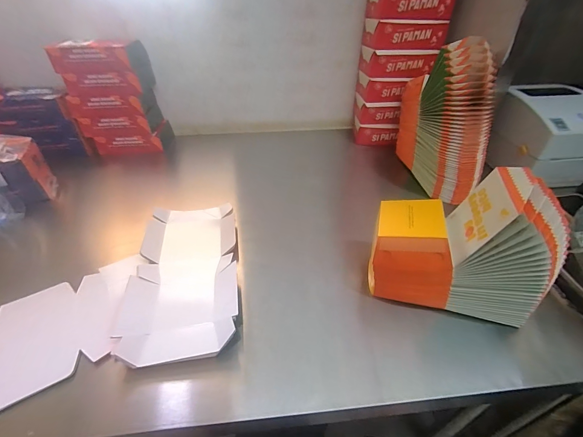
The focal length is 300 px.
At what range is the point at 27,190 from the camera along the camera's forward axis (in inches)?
25.67

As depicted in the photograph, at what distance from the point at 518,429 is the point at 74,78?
1.336 m

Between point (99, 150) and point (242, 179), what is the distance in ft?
1.776

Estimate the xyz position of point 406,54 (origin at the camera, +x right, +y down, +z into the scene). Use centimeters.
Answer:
(29.1, -41.2, 75.3)

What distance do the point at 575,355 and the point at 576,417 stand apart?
291 mm

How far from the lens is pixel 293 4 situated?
2.549ft

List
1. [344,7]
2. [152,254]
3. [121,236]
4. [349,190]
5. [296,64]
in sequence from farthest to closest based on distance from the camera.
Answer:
[349,190] → [121,236] → [296,64] → [344,7] → [152,254]

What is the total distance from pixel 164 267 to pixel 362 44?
2.499ft

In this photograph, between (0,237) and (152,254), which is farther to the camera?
(0,237)

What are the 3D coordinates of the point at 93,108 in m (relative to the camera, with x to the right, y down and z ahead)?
(-0.502, -0.279, 0.760)

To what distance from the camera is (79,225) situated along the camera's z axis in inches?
35.00

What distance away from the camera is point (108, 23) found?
2.514 ft

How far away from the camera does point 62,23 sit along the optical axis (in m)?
0.746

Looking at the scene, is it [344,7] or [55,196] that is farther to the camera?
[344,7]

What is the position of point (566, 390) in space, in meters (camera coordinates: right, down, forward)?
(0.516, 0.324, 0.562)

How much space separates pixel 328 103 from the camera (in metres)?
0.938

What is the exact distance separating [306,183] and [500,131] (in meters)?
0.692

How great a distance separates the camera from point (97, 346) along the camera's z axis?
1.371 ft

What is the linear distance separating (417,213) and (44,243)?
2.727ft

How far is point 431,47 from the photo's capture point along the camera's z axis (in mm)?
747

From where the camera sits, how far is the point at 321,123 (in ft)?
3.185

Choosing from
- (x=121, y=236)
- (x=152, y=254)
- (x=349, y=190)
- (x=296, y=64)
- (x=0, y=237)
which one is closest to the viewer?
(x=152, y=254)

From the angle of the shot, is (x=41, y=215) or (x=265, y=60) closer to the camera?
(x=41, y=215)
